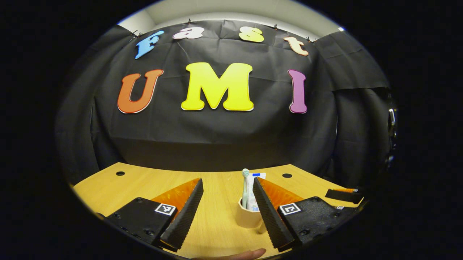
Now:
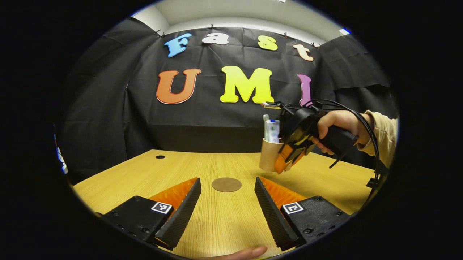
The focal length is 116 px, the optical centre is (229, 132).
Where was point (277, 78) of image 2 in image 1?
[260, 75]
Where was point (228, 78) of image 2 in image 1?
[192, 78]
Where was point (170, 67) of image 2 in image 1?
[134, 70]
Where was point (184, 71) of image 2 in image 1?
[146, 73]
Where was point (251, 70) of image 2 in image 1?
[224, 66]
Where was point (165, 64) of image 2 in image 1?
[131, 66]
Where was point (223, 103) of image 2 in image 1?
[185, 111]
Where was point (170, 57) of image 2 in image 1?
[137, 59]
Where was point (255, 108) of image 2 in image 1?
[227, 117]
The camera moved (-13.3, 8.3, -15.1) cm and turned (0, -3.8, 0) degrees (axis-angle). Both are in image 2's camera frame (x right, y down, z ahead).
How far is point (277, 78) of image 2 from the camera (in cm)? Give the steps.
Same point in image 1: (260, 75)
Lens distortion: too large to triangulate
Depth ≈ 66.9 cm
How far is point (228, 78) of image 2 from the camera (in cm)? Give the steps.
Same point in image 1: (192, 78)
Lens distortion: too large to triangulate
Depth ≈ 63.6 cm
